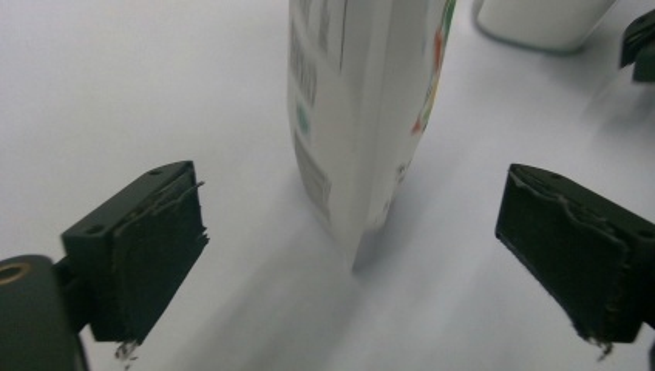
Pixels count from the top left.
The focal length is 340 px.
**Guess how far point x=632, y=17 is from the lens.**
245mm

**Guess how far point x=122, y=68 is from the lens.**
194mm

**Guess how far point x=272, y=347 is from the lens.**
126mm

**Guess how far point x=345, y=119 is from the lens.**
83mm

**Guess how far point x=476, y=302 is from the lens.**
137mm

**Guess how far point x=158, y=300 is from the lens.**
73mm

